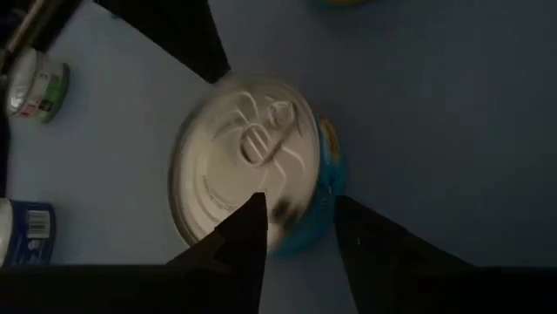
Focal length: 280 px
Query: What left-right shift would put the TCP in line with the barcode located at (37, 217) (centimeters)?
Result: 24.2cm left
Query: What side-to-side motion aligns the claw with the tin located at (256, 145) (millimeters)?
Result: 21mm left
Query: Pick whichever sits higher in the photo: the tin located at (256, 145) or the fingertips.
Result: the tin located at (256, 145)
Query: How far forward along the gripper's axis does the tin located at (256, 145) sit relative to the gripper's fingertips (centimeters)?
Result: approximately 2.1cm
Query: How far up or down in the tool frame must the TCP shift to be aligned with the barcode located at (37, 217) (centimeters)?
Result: 8.7cm down
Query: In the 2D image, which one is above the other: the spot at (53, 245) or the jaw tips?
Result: the jaw tips
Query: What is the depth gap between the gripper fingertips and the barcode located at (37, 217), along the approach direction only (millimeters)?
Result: approximately 134mm
